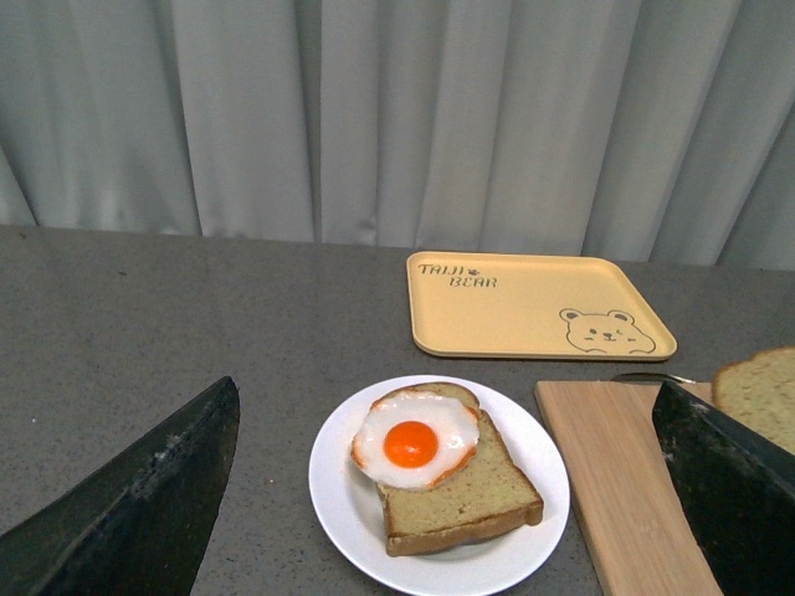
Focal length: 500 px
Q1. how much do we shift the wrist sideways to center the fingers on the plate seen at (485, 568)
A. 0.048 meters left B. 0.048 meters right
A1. B.

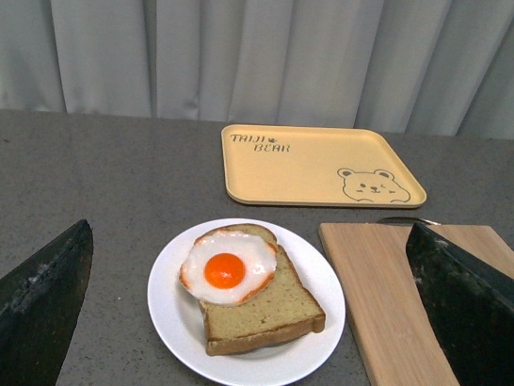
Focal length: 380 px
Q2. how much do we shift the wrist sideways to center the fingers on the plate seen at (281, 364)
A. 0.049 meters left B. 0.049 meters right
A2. B.

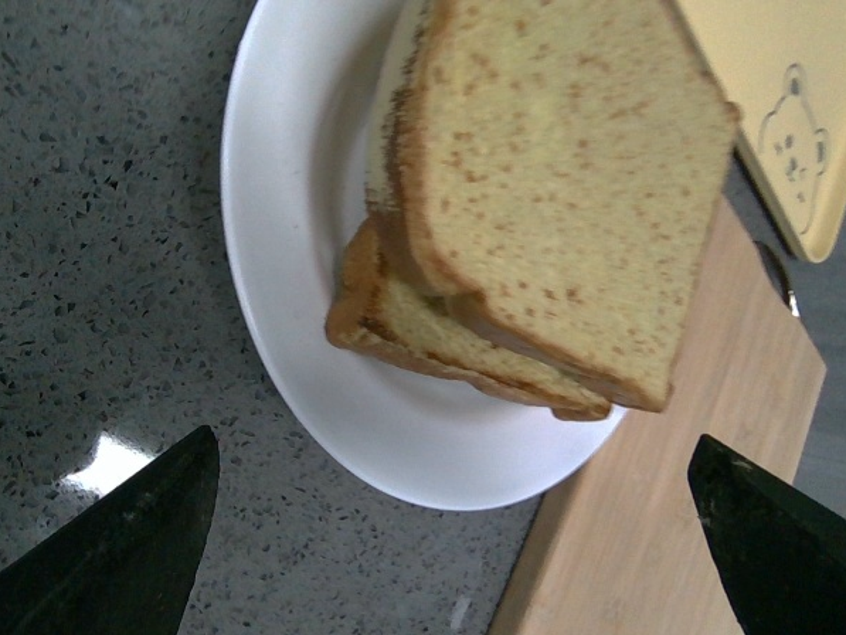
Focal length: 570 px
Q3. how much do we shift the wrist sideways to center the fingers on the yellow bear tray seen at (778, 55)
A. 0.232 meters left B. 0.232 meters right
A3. B.

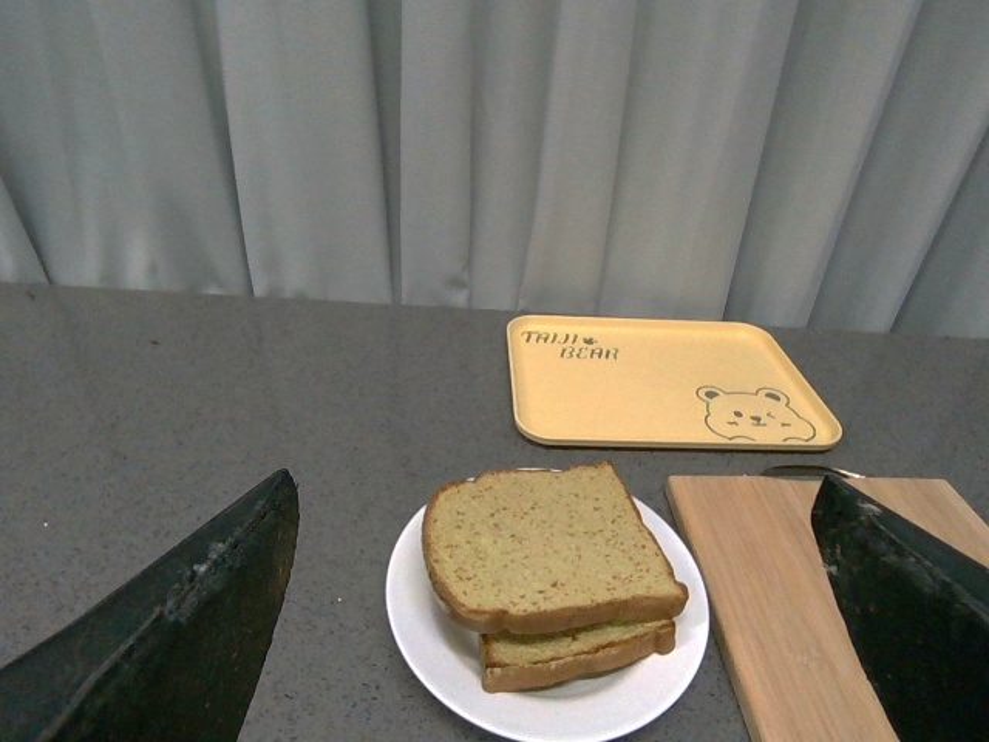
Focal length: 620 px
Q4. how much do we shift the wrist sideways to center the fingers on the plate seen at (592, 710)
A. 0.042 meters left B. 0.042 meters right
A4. B.

